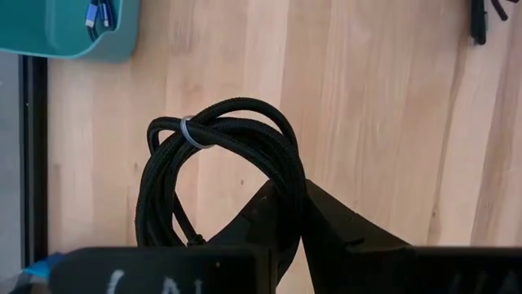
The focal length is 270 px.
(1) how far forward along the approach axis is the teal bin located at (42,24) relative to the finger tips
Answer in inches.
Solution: Approximately 9.8 inches.
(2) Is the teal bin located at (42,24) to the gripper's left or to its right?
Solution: Looks like left.
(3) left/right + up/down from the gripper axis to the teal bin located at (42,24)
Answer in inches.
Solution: You'd move 10.8 inches to the left and 3.5 inches up.
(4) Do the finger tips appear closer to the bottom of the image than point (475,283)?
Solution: No.
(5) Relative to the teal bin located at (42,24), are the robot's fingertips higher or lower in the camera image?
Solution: In the camera image, the robot's fingertips appear lower than the teal bin located at (42,24).
